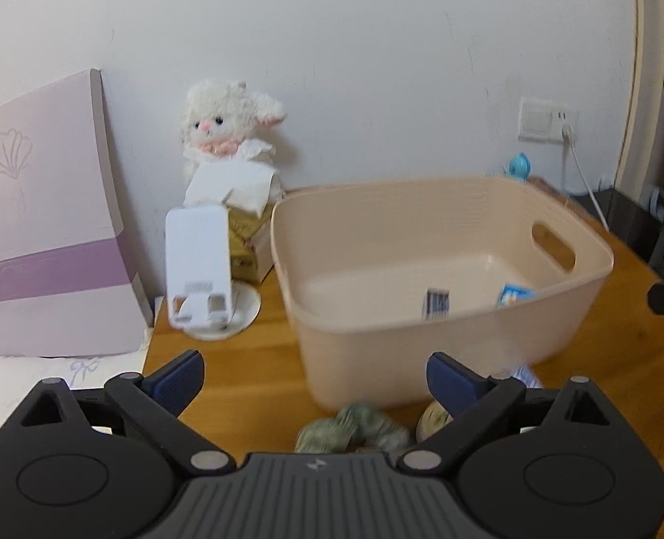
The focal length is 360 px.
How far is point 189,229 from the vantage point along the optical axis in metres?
0.329

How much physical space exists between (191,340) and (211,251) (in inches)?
3.99

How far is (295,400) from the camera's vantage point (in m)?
0.299

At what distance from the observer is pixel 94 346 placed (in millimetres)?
621

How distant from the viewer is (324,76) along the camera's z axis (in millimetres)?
537

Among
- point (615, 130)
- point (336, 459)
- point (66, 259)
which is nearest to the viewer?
point (336, 459)

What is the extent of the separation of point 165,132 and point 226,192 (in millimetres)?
238

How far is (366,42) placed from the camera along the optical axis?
511 millimetres

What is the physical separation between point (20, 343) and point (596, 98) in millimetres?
1446

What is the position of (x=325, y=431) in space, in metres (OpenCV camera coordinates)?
(-0.004, 0.115, 0.240)

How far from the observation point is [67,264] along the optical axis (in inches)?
20.85

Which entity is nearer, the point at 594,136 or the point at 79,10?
the point at 79,10

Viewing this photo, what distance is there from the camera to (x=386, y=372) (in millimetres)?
237

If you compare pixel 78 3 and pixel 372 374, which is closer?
pixel 372 374

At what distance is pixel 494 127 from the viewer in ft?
2.065

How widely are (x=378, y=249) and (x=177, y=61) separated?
43.8cm

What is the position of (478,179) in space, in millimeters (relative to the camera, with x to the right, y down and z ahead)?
(171, -104, 388)

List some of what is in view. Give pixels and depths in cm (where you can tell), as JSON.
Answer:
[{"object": "dark blue packet", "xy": [436, 305]}, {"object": "light blue packet", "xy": [515, 295]}, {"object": "green-grey scrunchie", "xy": [350, 430], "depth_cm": 24.2}]
